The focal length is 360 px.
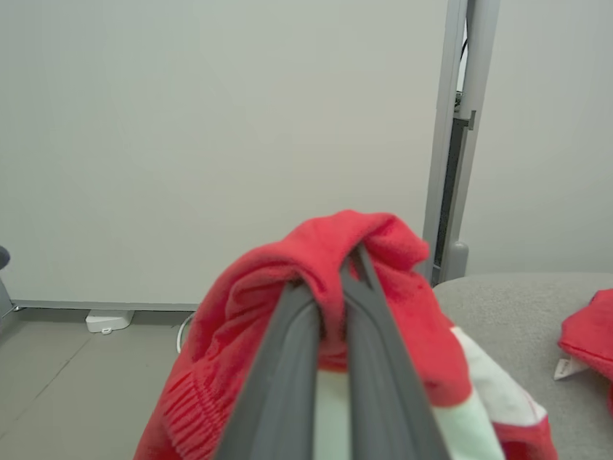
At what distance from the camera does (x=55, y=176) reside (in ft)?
2.321

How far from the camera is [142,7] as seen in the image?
55.7 centimetres

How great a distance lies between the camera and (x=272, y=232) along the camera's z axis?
0.716m

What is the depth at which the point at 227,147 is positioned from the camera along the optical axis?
0.647 meters

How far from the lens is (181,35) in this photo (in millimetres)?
570

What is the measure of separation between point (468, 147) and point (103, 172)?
0.675 metres

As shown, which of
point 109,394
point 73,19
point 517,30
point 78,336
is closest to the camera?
point 517,30

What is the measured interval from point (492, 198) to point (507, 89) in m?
0.195

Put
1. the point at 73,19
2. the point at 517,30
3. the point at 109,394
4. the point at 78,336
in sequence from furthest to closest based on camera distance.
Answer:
the point at 78,336, the point at 109,394, the point at 73,19, the point at 517,30

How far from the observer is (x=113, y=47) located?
1.935 ft

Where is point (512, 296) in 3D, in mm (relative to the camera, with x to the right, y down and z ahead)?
(223, 72, 370)

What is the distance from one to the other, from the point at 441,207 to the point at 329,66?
0.335 metres

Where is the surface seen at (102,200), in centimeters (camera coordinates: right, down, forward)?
(-39.8, -5.7, 72.2)

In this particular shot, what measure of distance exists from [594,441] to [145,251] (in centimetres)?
76.6

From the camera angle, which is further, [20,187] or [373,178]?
[20,187]

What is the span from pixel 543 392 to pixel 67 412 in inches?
30.64

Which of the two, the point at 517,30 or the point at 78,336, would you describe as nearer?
the point at 517,30

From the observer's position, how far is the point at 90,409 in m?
0.687

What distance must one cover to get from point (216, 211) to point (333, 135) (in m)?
0.272

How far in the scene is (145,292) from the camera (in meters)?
0.819

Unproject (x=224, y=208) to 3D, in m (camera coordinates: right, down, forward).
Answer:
(-0.157, -0.041, 0.704)

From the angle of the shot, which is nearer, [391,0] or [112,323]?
[391,0]

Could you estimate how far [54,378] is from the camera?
753 mm
